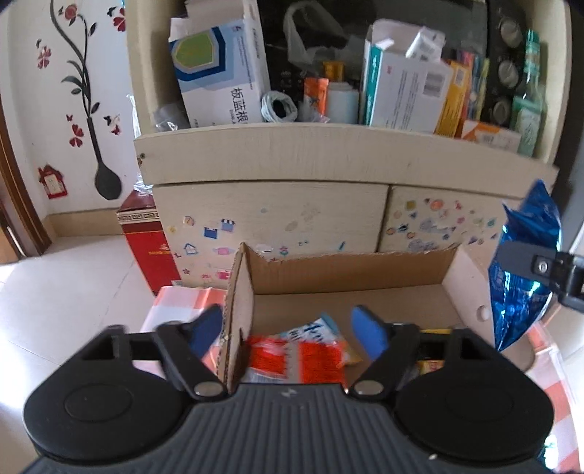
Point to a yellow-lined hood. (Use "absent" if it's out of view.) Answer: absent
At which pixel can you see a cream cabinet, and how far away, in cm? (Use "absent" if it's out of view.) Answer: <292, 215>, 29.5cm
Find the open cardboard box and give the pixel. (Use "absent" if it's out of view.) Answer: <350, 272>
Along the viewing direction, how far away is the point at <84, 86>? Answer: Around 56.5cm.
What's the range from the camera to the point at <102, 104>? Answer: Around 61.6cm.
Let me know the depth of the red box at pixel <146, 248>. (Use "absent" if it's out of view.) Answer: Around 55.9cm.
